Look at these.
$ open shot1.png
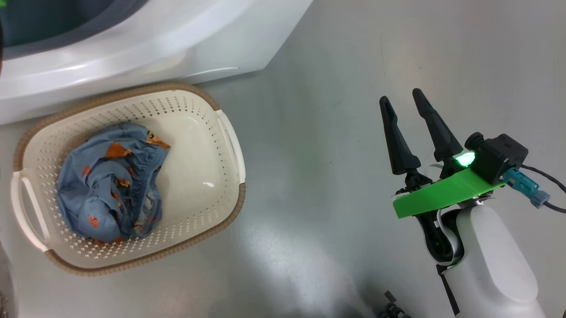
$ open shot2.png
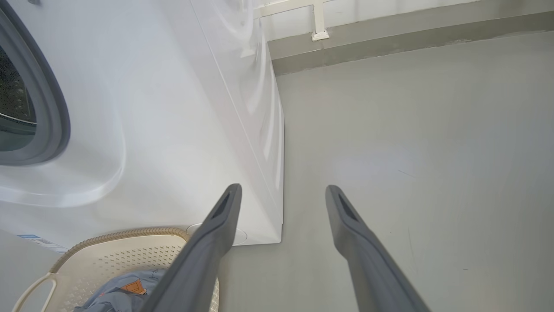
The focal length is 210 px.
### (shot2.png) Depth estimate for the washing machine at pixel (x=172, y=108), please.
I'd estimate 166 mm.

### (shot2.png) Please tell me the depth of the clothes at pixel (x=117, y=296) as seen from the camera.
Its depth is about 325 mm.

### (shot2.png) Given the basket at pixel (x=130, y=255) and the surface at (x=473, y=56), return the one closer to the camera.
The basket at pixel (x=130, y=255) is closest.

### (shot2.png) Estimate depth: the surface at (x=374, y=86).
I'd say 603 mm.

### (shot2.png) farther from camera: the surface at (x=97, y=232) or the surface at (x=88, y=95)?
The surface at (x=97, y=232), I'd say.

